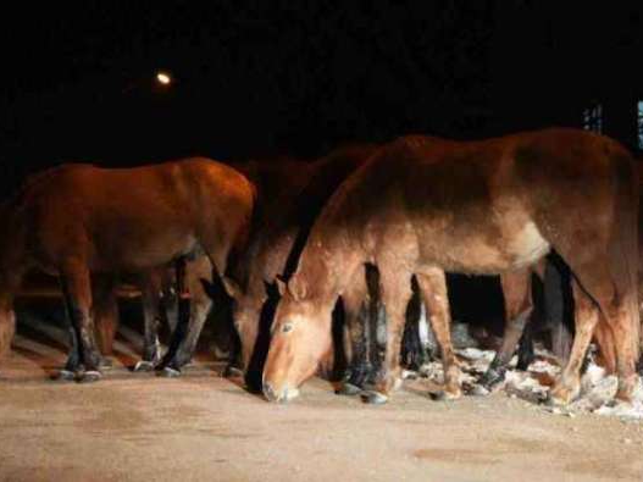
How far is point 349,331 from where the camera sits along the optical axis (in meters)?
13.0

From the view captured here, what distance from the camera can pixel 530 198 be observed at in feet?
35.5

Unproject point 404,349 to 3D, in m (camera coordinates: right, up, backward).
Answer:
(1.05, -1.38, -14.81)

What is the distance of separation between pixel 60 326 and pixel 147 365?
830 centimetres

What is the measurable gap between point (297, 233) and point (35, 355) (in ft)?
18.1

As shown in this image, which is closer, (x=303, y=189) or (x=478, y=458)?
(x=478, y=458)

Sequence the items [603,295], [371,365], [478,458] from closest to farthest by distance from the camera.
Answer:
[478,458]
[603,295]
[371,365]

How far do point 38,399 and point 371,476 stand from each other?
209 inches

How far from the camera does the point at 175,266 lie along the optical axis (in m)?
16.2

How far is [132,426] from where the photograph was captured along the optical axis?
9825 mm

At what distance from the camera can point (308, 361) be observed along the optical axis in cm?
1153

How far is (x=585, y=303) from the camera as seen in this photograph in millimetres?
11240

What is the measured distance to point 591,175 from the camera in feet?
34.6

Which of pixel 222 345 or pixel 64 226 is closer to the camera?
pixel 64 226

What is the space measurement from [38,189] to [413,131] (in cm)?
1685

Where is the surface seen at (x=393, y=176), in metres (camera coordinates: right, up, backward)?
(0.73, 0.66, -11.89)

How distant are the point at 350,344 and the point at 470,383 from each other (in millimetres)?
1563

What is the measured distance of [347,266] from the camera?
1194cm

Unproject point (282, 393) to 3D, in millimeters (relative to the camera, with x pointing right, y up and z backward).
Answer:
(-373, -1458, -11207)

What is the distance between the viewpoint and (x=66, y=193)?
14.5 m

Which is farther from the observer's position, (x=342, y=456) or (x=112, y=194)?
(x=112, y=194)

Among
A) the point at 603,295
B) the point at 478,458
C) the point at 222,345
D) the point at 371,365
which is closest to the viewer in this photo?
the point at 478,458

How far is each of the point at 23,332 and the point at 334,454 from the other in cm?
1356
